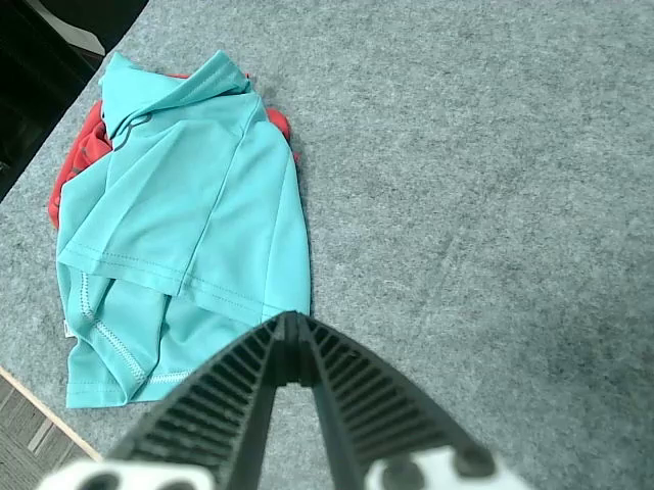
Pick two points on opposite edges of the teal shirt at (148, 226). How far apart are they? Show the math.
True size ≈ 17.1 cm
Opposite edges: (57, 235), (302, 213)
Size in pixels = sqrt((302 - 57)^2 + (235 - 213)^2) = 246 px
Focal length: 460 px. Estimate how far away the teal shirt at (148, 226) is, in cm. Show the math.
Depth = focal length * true size / size in pixels = 460 * 17.1 / 246 = 32.0 cm
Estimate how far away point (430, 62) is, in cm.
35.7
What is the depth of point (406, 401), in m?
0.093
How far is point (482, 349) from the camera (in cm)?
28.0
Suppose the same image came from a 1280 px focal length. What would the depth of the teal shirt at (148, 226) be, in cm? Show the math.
Depth = focal length * true size / size in pixels = 1280 * 17.1 / 246 = 89.0 cm
